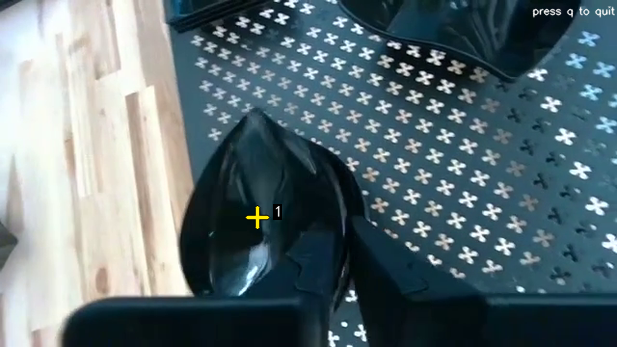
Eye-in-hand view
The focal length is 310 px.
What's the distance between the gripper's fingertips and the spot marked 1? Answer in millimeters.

Around 39 millimeters.

